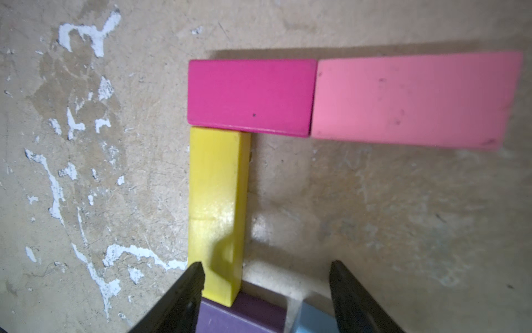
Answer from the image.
The object referred to as the long yellow block at (215, 207) is roughly 8.8cm long.
Looking through the camera, the pink block at (412, 99) is about 6.5cm away.
The long yellow block at (215, 207) is approximately 3.1cm in width.
The distance from the camera to the magenta block at (250, 96) is 8.2cm.
Straight-line distance, the pink block at (412, 99) to the magenta block at (250, 96): 6.1cm.
